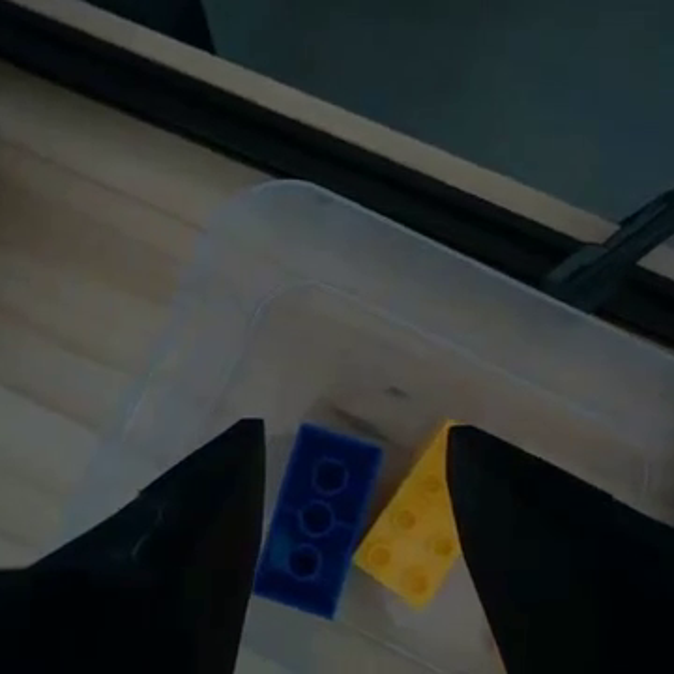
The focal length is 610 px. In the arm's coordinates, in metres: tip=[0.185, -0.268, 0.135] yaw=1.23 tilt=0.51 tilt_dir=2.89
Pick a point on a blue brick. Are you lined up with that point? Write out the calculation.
Blue brick: at (330, 474)
Spot straight below the gripper: (351, 438)
Offset right in the picture ~ -0.008 m
Offset up in the picture ~ -0.013 m
Picture right, in the arm's axes = (cos(yaw), sin(yaw)) = (cos(1.23), sin(1.23)) = (0.334, 0.942)
Picture up, in the arm's axes = (-sin(yaw), cos(yaw)) = (-0.942, 0.334)
Move = offset right * picture right + offset up * picture up = -0.008 * (0.334, 0.942) + (-0.013) * (-0.942, 0.334) = (0.010, -0.012) m
Goal = tip + move = (0.185, -0.268) + (0.010, -0.012) = (0.195, -0.280) m
Length of the move = sqrt(0.010**2 + (-0.012)**2) = 0.016 m
Lined up (within 0.02 m)? 0.016 < 0.02, so yes
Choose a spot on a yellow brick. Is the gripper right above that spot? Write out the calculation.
Yellow brick: at (409, 551)
Spot straight below the gripper: (351, 438)
Offset right in the picture ~ 0.021 m
Offset up in the picture ~ -0.041 m
Picture right, in the arm's axes = (cos(yaw), sin(yaw)) = (cos(1.23), sin(1.23)) = (0.334, 0.942)
Picture up, in the arm's axes = (-sin(yaw), cos(yaw)) = (-0.942, 0.334)
Move = offset right * picture right + offset up * picture up = 0.021 * (0.334, 0.942) + (-0.041) * (-0.942, 0.334) = (0.046, 0.006) m
Goal = tip + move = (0.185, -0.268) + (0.046, 0.006) = (0.231, -0.262) m
Length of the move = sqrt(0.046**2 + 0.006**2) = 0.046 m
Lined up (within 0.02 m)? 0.046 >= 0.02, so no
